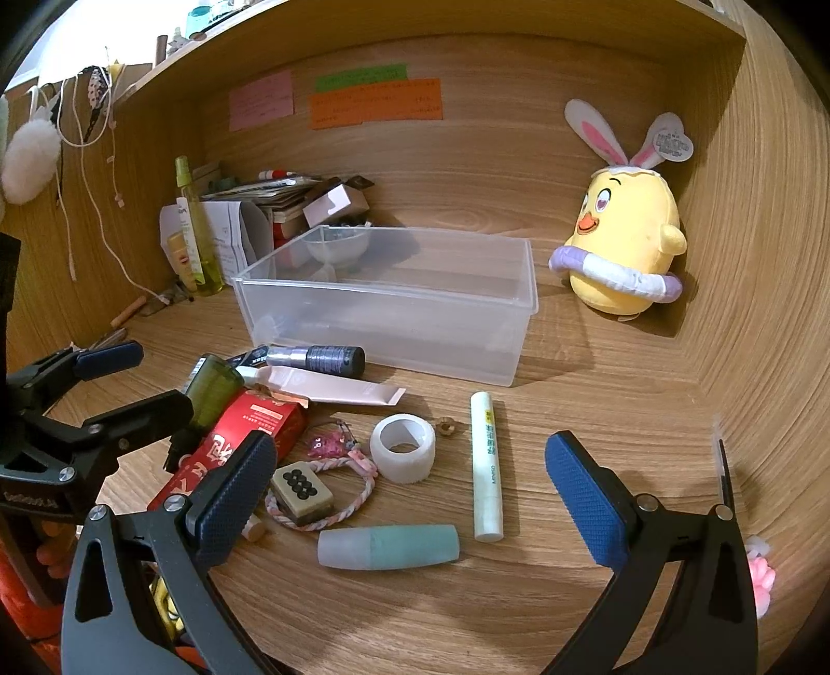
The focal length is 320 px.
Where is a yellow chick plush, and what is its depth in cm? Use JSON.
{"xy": [628, 244], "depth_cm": 24.8}
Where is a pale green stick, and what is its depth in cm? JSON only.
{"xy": [486, 468], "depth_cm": 17.1}
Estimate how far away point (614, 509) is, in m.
0.060
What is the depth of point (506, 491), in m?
0.172
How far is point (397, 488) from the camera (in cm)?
17.8
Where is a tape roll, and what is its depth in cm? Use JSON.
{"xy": [403, 455], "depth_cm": 17.0}
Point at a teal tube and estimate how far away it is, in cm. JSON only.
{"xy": [389, 547], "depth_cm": 13.5}
